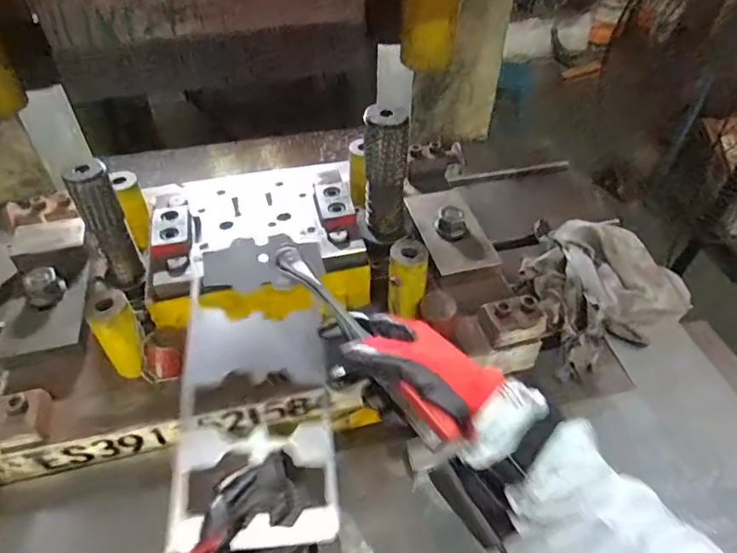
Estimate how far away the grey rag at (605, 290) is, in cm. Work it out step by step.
Edge pixels: (574, 219), (638, 346)
True size ≈ 20.7 cm
Apparent size = √((638 - 574)² + (346 - 219)²) = 142 px
Focal length ≈ 530 px
Distance from the camera = focal length · true size / apparent size = 530 · 20.7 / 142 = 77.3 cm
